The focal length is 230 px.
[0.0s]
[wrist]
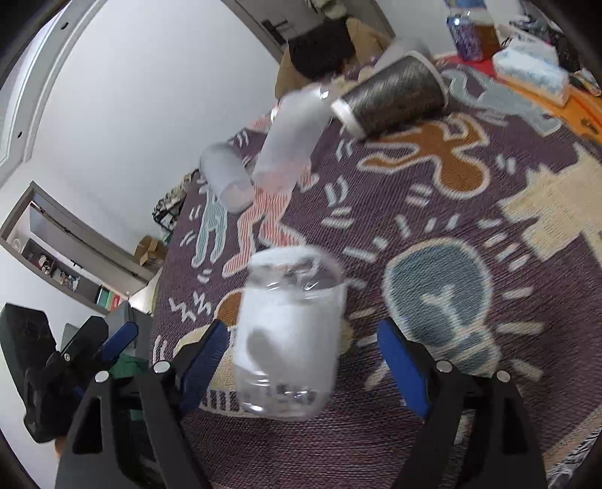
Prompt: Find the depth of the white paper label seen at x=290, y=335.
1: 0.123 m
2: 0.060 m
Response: 1

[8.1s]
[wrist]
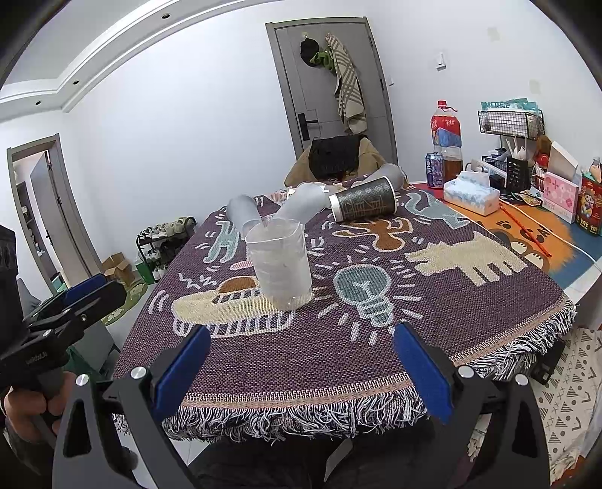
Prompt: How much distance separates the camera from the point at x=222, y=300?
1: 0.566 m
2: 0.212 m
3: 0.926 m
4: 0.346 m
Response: 4

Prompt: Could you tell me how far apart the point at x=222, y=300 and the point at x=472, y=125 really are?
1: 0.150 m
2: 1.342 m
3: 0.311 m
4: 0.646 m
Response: 2

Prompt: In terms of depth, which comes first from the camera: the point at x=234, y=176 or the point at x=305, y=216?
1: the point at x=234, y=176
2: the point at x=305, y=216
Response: 2

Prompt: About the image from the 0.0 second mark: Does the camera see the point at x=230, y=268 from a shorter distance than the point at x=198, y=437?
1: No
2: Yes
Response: 1

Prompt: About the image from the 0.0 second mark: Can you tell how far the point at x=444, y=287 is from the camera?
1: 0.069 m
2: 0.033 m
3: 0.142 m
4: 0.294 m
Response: 3

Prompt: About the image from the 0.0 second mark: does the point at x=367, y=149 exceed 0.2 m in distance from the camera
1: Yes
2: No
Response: 1

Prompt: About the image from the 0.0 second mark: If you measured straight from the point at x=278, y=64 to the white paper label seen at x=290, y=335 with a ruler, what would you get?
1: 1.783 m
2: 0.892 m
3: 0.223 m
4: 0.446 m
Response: 1

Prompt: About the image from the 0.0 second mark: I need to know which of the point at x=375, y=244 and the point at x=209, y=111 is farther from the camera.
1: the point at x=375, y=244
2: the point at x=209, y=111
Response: 2

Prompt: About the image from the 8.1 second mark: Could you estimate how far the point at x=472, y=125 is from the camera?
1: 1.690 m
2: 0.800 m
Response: 2

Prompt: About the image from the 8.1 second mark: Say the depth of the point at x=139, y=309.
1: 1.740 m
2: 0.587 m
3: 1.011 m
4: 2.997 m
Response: 1

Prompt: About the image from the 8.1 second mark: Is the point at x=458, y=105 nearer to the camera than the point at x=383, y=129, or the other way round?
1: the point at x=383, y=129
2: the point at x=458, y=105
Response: 2

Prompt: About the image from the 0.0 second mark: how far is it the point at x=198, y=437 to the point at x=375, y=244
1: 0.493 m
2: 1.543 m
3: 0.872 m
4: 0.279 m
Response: 4

